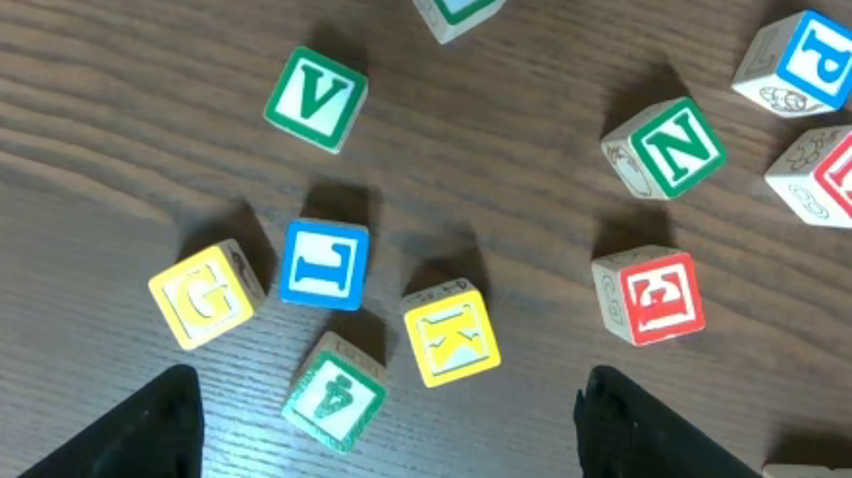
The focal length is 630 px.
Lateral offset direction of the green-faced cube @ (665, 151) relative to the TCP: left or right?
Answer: right
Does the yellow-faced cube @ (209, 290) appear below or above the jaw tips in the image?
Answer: above
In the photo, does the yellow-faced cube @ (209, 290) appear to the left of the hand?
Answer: yes
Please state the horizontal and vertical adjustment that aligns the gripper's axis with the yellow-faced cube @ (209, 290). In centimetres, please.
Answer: 6 centimetres left and 7 centimetres down
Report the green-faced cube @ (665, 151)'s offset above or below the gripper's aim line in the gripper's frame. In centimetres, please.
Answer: 2 centimetres down
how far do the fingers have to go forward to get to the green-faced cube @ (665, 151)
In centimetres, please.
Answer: 15 centimetres
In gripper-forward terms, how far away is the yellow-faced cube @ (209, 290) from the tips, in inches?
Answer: 5 inches
